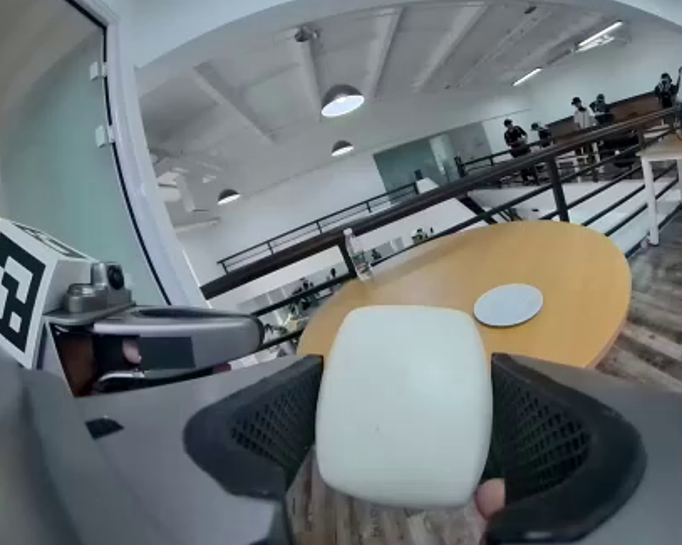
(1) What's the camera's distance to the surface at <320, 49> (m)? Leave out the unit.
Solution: 3.27
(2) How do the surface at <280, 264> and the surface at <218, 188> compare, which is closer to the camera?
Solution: surface at <280, 264>
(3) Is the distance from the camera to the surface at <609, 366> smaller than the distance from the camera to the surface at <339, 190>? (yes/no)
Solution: Yes
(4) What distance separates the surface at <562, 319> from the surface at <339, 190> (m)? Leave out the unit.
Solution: 6.62
